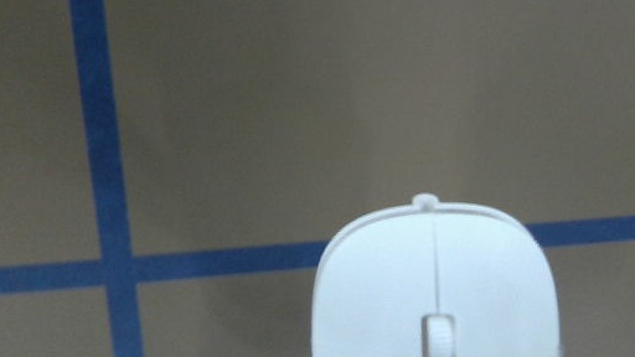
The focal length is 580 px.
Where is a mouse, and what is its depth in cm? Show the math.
Pixel: (435, 304)
Endpoints: (313, 295), (556, 295)
Apparent size = 556 - 313 = 243 px
Real size ≈ 5.6 cm
Depth = focal length · real size / apparent size = 580 · 5.6 / 243 = 13.4 cm
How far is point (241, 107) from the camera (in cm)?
18.9
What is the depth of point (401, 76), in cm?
19.5
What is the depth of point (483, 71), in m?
0.199
